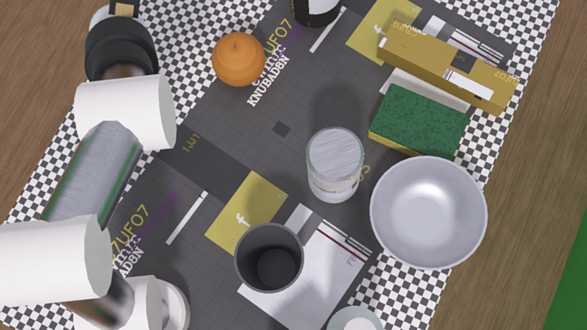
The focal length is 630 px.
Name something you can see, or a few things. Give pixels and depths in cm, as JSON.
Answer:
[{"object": "cup", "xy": [268, 258], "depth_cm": 80.1}, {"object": "bowl", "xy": [428, 213], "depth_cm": 80.7}, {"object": "sponge", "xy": [417, 124], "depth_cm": 80.9}, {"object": "box", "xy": [447, 67], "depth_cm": 82.4}]

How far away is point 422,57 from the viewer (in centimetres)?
82.9

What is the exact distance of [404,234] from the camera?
2.625 ft

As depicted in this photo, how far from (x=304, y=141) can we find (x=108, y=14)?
0.964 feet

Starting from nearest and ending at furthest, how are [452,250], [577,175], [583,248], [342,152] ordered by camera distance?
[342,152] → [452,250] → [583,248] → [577,175]

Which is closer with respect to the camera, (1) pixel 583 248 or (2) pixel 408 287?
(2) pixel 408 287

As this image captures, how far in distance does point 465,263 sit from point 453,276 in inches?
1.65

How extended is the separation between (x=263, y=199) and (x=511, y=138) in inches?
35.03

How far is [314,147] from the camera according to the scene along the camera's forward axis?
2.343 feet

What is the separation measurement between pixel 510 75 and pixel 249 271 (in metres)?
0.42

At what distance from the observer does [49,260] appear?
470mm

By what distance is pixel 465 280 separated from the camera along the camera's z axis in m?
1.43

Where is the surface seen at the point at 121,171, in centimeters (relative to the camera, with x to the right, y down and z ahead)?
(-14.4, 0.6, 52.9)

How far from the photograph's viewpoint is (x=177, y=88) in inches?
34.45

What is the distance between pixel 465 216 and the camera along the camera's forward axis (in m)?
0.79

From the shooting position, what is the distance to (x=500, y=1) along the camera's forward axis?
88.7cm

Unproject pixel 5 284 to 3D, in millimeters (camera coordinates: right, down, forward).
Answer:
(-216, 90, 473)

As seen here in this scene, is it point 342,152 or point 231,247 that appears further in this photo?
point 231,247
